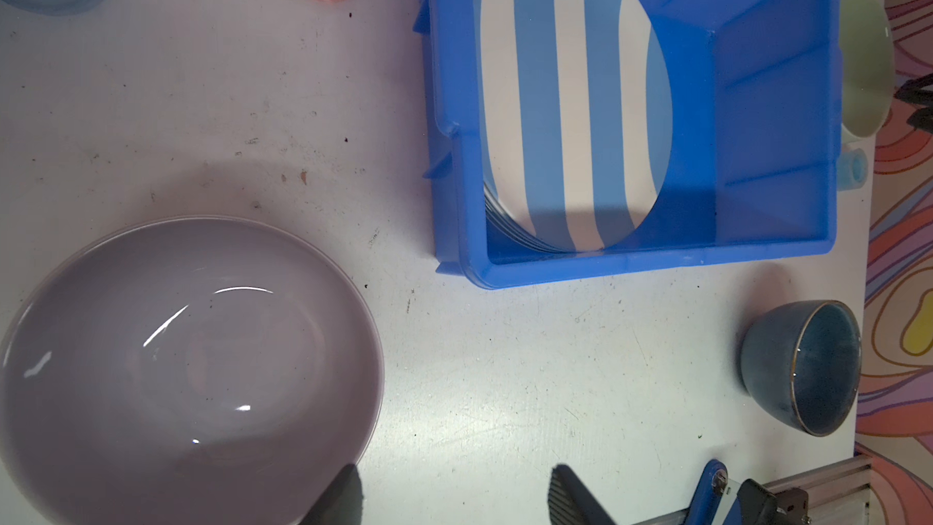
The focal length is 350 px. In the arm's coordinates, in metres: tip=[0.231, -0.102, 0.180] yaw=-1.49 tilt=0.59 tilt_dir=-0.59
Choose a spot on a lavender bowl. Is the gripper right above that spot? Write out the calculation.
Lavender bowl: at (187, 372)
Where the gripper would land: (379, 385)
Gap right in the image ≈ -0.107 m
Gap up in the image ≈ 0.003 m
Image right, in the arm's axes = (cos(yaw), sin(yaw)) = (cos(-1.49), sin(-1.49)) = (0.081, -0.997)
Image up, in the arm's axes = (-sin(yaw), cos(yaw)) = (0.997, 0.081)
Move = gap right × image right + gap up × image up = -0.107 × (0.081, -0.997) + 0.003 × (0.997, 0.081) = (-0.006, 0.107) m
Goal = tip + move = (0.231, -0.102) + (-0.006, 0.107) = (0.225, 0.005) m
Length of the move = √((-0.006)² + 0.107²) = 0.107 m
Lined up (within 0.02 m)? 0.107 ≥ 0.02, so no
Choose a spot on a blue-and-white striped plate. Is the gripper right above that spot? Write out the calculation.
Blue-and-white striped plate: at (571, 63)
Where the gripper would land: (379, 385)
Gap right in the image ≈ 0.144 m
Gap up in the image ≈ 0.205 m
Image right, in the arm's axes = (cos(yaw), sin(yaw)) = (cos(-1.49), sin(-1.49)) = (0.081, -0.997)
Image up, in the arm's axes = (-sin(yaw), cos(yaw)) = (0.997, 0.081)
Move = gap right × image right + gap up × image up = 0.144 × (0.081, -0.997) + 0.205 × (0.997, 0.081) = (0.216, -0.127) m
Goal = tip + move = (0.231, -0.102) + (0.216, -0.127) = (0.447, -0.229) m
Length of the move = √(0.216² + (-0.127)²) = 0.251 m
Lined up (within 0.02 m)? 0.251 ≥ 0.02, so no
